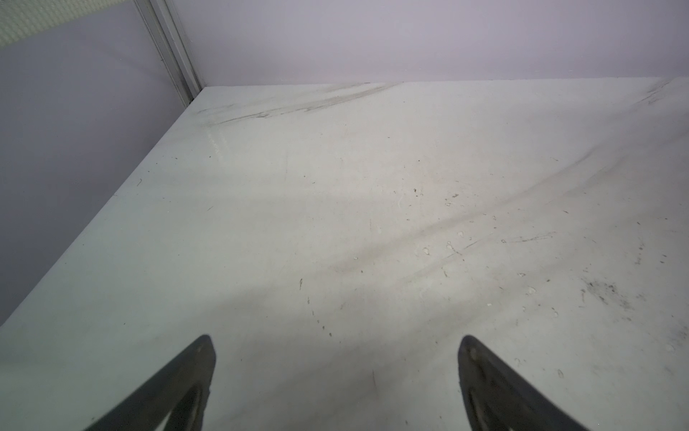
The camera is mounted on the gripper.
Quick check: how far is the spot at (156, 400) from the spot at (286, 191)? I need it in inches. 7.1 inches.
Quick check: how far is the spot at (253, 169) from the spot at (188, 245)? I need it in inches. 3.7 inches.
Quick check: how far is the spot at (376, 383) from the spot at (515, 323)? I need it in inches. 3.7 inches.
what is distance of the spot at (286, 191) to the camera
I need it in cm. 23.3 centimeters.
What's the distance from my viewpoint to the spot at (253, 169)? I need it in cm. 25.7 centimeters.
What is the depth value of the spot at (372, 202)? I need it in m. 0.220 meters.
